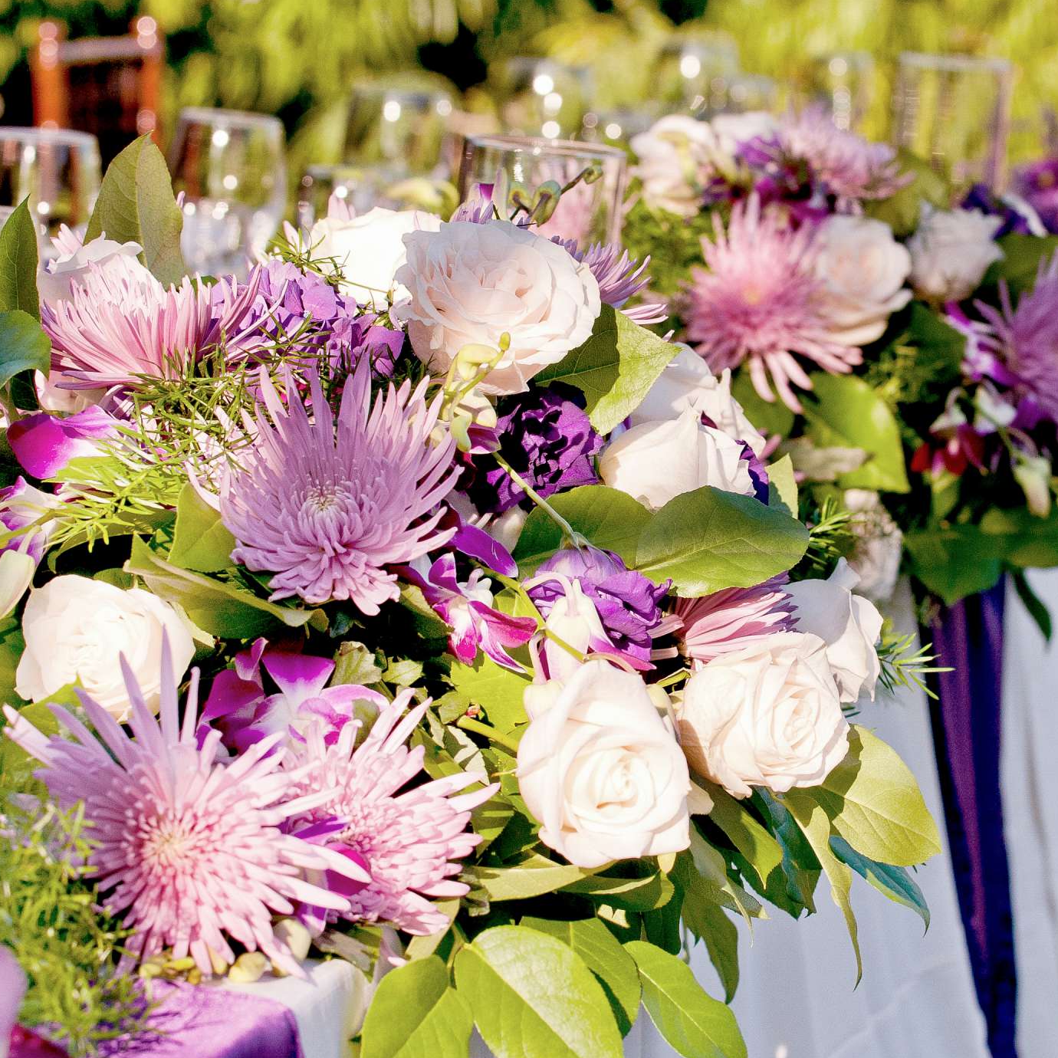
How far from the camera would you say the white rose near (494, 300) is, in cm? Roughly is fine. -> Looking through the camera, the white rose near (494, 300) is about 106 cm away.
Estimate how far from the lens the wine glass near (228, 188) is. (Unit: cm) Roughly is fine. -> From the lens, the wine glass near (228, 188) is about 179 cm away.
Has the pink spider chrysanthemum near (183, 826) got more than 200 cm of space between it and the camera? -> No.
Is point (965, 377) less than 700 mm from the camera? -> No.
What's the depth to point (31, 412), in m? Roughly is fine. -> Seen from the camera, point (31, 412) lies at a depth of 1.06 m.
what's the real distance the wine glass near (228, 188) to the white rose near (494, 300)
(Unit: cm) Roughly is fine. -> In the real scene, the wine glass near (228, 188) and the white rose near (494, 300) are separated by 78 cm, point to point.
